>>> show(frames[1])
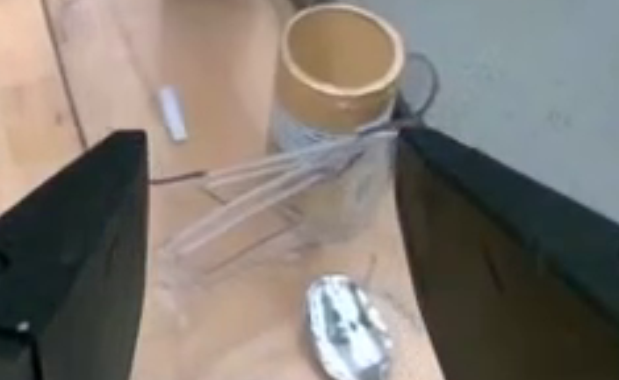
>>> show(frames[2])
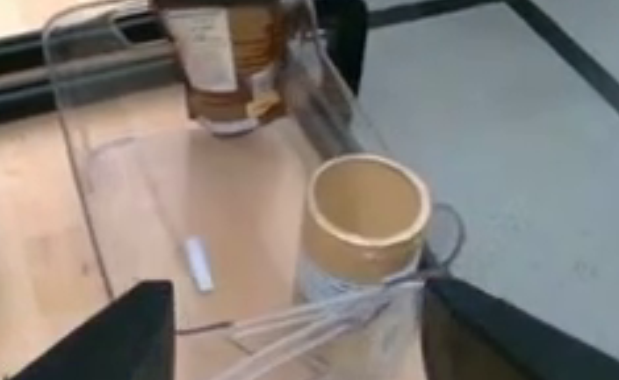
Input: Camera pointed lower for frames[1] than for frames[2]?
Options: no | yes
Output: yes
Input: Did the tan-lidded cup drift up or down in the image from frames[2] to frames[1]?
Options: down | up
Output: up
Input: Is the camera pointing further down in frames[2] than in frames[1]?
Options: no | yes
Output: no
